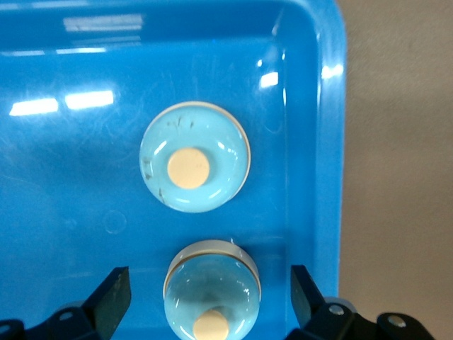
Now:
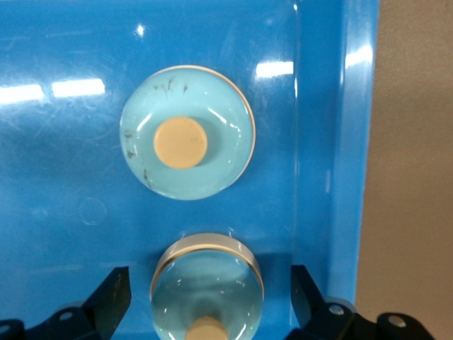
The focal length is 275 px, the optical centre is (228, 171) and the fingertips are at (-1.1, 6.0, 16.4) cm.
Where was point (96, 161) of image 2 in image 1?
[118, 179]
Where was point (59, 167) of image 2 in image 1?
[87, 184]
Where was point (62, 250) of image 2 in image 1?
[89, 256]
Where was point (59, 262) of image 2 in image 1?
[86, 266]
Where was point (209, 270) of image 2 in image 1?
[213, 271]
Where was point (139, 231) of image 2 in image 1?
[153, 238]
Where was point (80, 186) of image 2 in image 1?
[104, 201]
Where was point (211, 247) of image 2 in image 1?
[215, 252]
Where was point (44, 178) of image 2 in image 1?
[75, 194]
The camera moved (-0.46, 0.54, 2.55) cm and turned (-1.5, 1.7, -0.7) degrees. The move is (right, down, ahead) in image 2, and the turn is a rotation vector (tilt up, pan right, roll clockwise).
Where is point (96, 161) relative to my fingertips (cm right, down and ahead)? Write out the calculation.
In image 1: (118, 179)
Lens distortion: small
With the camera's turn undone = (118, 179) rotated by (1.5, -1.7, 0.7) degrees = (108, 170)
Parallax in x = 108 - 96 = 12 px
Pixels from centre = 108 - 228 = -120 px
Depth = (focal length · move right - pixels from centre · move ahead) / parallax = (275 · (-0.46) - (-120) · 2.55) / 12 = (-126.5 - (-306)) / 12 = 179.5 / 12 = 15.0 cm
Right of the camera = (x - centre x) · depth / focal length = (96 - 228) · 15.0 / 275 = -7.2 cm
Down from the camera = (y - centre y) · depth / focal length = (161 - 171) · 15.0 / 275 = -0.5 cm
From the fingertips = (right, down, depth) - fingertips = (-7.2, -0.5, 15.0) - (-1.1, 6.0, 16.4) = (-6.1, -6.5, -1.4) cm
If I closed now, would that point be between the fingertips? no
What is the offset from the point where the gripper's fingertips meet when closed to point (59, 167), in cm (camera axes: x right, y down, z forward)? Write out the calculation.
In image 1: (87, 184)
Lens distortion: small
With the camera's turn undone = (87, 184) rotated by (1.5, -1.7, 0.7) degrees = (77, 175)
Parallax in x = 77 - 59 = 18 px
Pixels from centre = 77 - 228 = -151 px
Depth = (focal length · move right - pixels from centre · move ahead) / parallax = (275 · (-0.46) - (-151) · 2.55) / 18 = (-126.5 - (-385.05)) / 18 = 258.55 / 18 = 14.4 cm
Right of the camera = (x - centre x) · depth / focal length = (59 - 228) · 14.4 / 275 = -8.8 cm
Down from the camera = (y - centre y) · depth / focal length = (167 - 171) · 14.4 / 275 = -0.2 cm
From the fingertips = (right, down, depth) - fingertips = (-8.8, -0.2, 14.4) - (-1.1, 6.0, 16.4) = (-7.7, -6.2, -2.0) cm
If I closed now, would that point be between the fingertips? no
